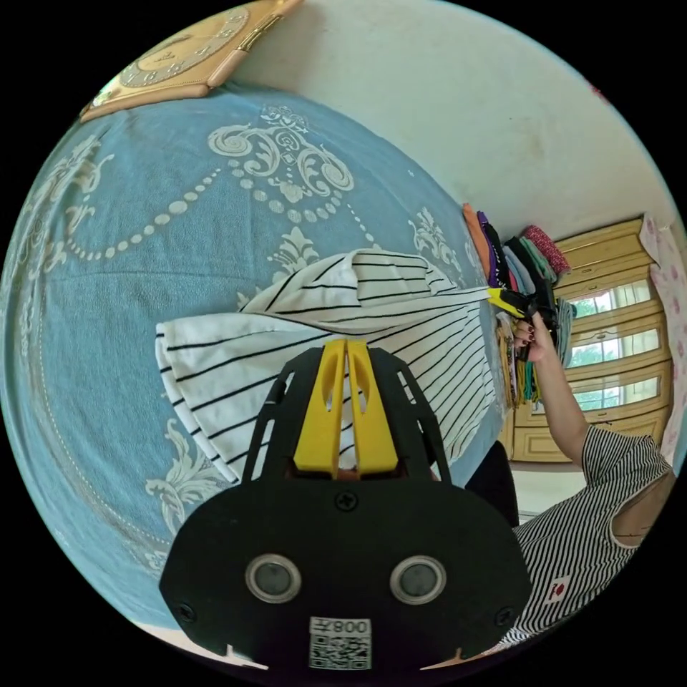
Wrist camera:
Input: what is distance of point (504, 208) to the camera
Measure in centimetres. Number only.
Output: 105
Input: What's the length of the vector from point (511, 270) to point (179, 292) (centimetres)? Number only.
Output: 211
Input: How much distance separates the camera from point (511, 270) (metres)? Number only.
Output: 1.34
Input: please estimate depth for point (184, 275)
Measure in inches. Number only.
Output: 8
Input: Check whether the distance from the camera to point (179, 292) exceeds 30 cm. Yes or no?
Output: no
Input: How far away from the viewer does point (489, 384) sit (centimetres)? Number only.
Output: 65
